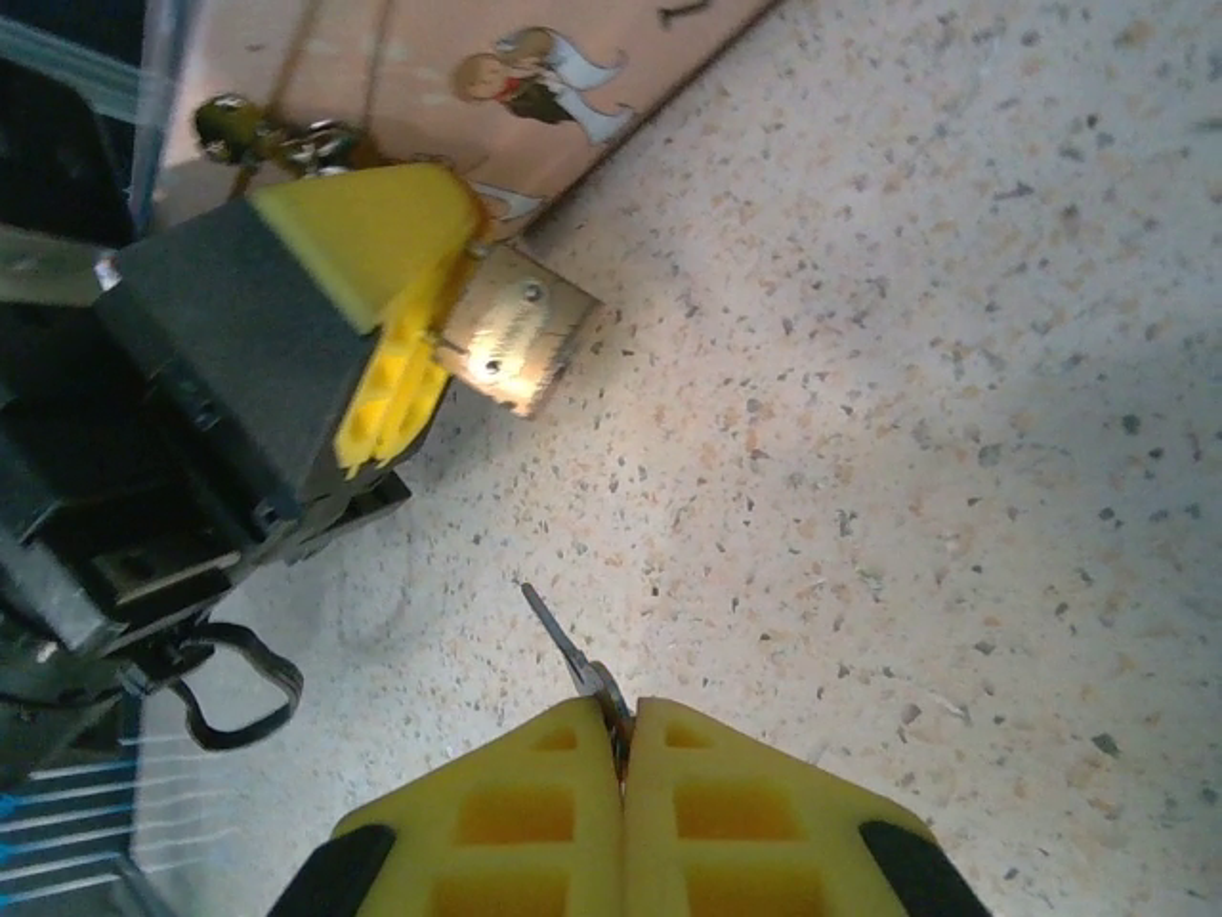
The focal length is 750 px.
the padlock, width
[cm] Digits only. 2.6
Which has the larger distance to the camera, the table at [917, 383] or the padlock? padlock
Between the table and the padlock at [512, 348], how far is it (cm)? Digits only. 7.8
